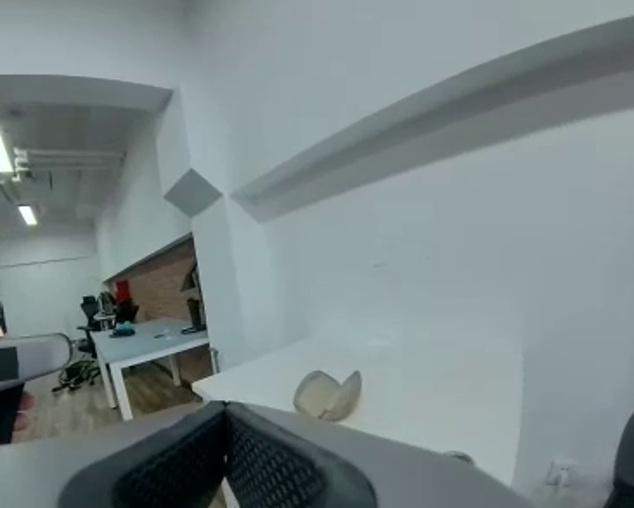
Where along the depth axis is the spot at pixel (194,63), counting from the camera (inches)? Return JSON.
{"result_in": 47.4}
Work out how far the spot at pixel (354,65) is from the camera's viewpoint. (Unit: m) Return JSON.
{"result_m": 0.743}
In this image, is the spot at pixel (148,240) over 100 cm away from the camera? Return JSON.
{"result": true}
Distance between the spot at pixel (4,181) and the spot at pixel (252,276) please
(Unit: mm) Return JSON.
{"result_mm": 3509}
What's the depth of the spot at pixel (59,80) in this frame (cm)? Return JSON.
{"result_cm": 70.2}
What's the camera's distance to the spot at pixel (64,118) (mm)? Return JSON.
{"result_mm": 1743}
